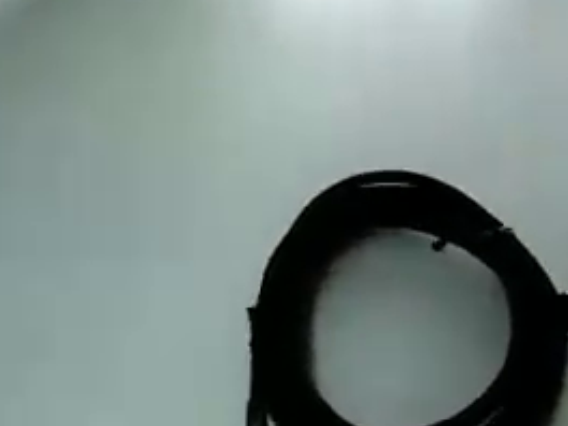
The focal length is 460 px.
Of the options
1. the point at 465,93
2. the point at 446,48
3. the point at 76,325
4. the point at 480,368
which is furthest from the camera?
the point at 446,48

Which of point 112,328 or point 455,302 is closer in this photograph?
point 455,302

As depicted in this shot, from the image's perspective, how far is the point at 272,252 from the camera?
0.16 m

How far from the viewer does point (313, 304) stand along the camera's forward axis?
151 mm

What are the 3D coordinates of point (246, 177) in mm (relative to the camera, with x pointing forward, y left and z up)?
(192, 16, 15)

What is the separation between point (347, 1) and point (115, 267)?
8.35 inches

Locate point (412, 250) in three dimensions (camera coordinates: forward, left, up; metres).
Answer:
(0.155, -0.045, -0.012)

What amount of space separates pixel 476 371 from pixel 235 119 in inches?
6.04

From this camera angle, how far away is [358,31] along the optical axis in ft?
0.80

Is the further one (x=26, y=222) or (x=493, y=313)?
(x=26, y=222)

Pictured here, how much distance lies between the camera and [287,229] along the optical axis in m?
0.17

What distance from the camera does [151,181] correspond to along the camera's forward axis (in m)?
0.20

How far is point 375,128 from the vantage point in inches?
7.64

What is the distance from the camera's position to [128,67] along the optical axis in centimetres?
27.6

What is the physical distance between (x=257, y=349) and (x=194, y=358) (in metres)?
0.03

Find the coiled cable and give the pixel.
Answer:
[414,334]

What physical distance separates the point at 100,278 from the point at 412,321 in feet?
0.41

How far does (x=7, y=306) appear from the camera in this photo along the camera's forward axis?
18.4 centimetres

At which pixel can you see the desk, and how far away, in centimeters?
(115,166), 21.7 centimeters
